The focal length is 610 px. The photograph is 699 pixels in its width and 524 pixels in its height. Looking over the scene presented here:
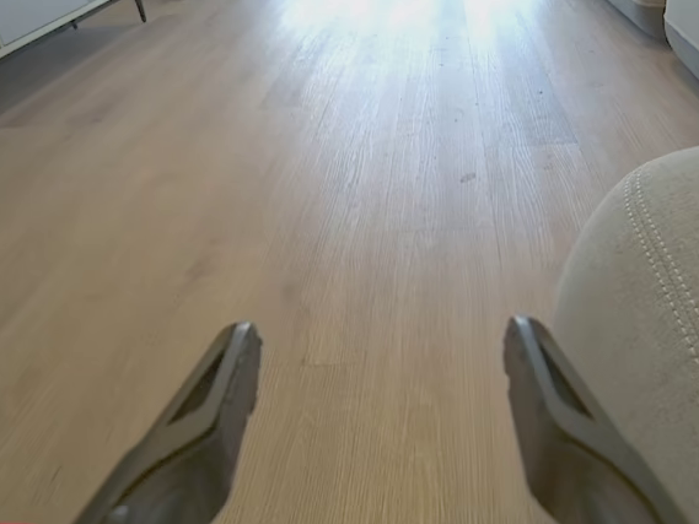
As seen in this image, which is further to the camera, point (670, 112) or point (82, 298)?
point (670, 112)

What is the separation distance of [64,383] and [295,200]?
18.58 inches

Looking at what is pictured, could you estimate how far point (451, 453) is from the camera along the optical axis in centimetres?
62.5

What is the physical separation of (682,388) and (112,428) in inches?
24.65

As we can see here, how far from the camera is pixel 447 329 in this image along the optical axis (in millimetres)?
770

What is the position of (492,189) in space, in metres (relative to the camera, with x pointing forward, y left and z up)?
(1.025, -0.244, 0.123)

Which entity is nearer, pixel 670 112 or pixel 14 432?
pixel 14 432

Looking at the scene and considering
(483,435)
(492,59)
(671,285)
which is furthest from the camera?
(492,59)

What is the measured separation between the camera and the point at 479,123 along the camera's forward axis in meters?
1.230

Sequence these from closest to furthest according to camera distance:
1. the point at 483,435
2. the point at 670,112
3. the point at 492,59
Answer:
the point at 483,435, the point at 670,112, the point at 492,59

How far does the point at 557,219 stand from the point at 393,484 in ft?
1.680

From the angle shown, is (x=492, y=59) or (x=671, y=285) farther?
(x=492, y=59)

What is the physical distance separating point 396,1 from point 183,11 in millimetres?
887

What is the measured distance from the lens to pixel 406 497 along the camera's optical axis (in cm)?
59.2

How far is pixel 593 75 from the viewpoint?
53.24 inches

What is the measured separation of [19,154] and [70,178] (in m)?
0.254

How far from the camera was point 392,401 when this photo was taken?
68.8 centimetres

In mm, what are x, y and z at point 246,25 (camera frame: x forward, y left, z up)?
(2106, 356, 825)

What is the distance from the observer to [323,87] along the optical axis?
1.515 m

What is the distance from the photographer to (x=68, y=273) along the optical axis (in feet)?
3.236

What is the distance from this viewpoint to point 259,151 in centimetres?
125.7

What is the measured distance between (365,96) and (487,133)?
36.9 centimetres

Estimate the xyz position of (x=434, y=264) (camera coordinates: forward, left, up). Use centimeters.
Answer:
(88.0, -12.4, -0.4)
